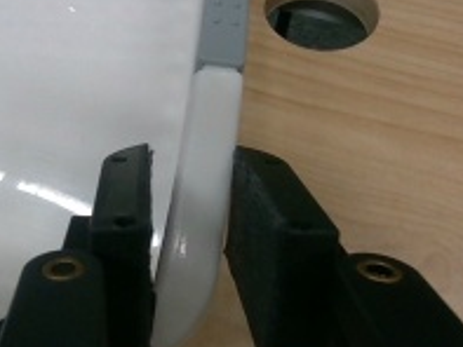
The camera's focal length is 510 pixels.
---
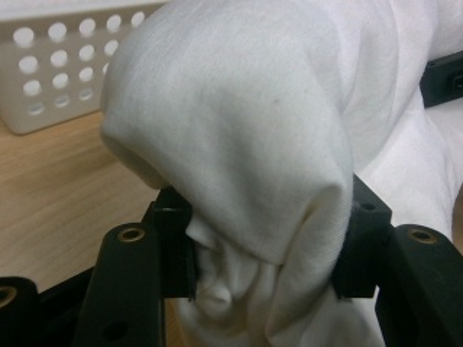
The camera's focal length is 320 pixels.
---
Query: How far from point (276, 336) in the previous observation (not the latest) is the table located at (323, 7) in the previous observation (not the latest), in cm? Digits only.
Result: 21.5
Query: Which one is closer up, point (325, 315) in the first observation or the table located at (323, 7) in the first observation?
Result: point (325, 315) in the first observation
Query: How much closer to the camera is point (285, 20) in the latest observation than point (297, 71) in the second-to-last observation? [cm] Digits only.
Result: 14.1
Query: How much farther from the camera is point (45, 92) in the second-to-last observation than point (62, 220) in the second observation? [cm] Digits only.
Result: 4.0
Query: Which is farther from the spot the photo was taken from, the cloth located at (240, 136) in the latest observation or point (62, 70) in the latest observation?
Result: point (62, 70) in the latest observation
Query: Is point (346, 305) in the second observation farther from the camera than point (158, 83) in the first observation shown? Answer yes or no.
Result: no
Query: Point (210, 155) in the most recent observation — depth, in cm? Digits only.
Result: 7.6
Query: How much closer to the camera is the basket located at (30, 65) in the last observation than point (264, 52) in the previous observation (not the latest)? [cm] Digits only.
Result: 7.4
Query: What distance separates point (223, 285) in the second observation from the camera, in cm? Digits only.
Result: 8.7
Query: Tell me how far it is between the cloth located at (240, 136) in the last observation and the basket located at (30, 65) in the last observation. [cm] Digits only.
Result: 13.4
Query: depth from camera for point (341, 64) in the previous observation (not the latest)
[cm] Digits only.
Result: 22.3
